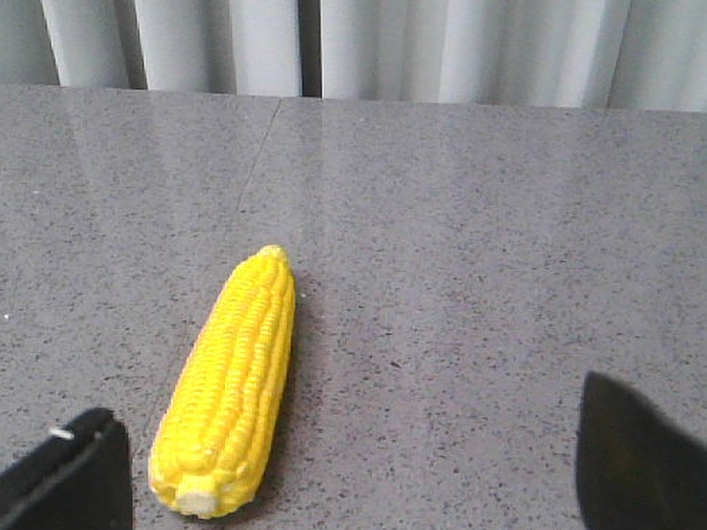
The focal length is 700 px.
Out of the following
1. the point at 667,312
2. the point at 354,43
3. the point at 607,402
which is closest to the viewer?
the point at 607,402

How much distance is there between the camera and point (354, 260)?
0.47 m

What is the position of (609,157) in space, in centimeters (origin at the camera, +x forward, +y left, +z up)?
(59.1, -21.4, 9.0)

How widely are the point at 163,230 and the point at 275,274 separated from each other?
0.14 metres

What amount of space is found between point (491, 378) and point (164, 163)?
1.093 feet

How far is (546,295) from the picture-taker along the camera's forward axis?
0.44 metres

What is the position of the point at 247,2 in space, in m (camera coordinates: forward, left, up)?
(0.653, 0.099, 0.244)

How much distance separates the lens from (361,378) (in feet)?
1.26

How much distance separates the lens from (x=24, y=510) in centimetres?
8.3

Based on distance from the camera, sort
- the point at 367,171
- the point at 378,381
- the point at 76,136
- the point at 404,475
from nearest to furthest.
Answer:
1. the point at 404,475
2. the point at 378,381
3. the point at 367,171
4. the point at 76,136

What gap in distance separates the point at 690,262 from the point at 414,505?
0.893 ft

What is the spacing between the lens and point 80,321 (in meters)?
0.42

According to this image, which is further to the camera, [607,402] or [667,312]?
[667,312]

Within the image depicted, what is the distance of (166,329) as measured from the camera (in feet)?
1.35

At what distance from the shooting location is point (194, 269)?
1.505 ft

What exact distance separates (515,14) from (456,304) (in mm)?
348

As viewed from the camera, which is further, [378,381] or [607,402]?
[378,381]

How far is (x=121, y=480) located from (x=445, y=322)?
12.67 inches

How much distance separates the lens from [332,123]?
0.64m

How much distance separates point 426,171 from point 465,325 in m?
0.19

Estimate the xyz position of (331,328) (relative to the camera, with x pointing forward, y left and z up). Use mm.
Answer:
(415, 13, -38)

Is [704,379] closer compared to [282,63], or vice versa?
[704,379]

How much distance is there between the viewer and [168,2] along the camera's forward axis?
653 millimetres
